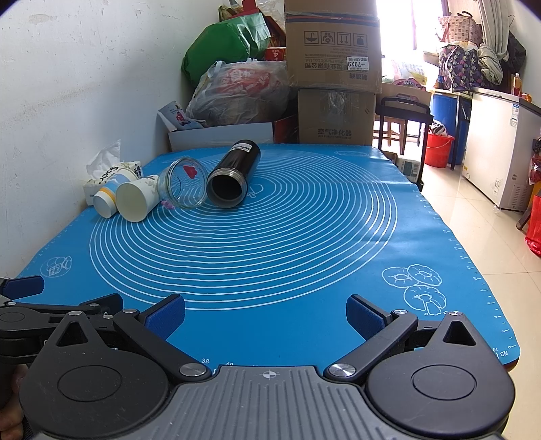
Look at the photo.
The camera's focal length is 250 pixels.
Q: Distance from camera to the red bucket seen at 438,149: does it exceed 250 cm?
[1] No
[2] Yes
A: 1
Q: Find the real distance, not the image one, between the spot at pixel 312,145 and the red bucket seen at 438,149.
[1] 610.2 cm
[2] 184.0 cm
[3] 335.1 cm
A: 2
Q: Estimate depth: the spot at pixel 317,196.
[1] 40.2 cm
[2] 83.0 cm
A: 1
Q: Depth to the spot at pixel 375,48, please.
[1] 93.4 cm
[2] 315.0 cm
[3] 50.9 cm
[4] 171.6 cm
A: 3
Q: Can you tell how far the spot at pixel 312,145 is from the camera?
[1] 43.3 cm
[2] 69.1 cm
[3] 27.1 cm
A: 2
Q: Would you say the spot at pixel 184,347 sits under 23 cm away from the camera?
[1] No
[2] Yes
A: 2
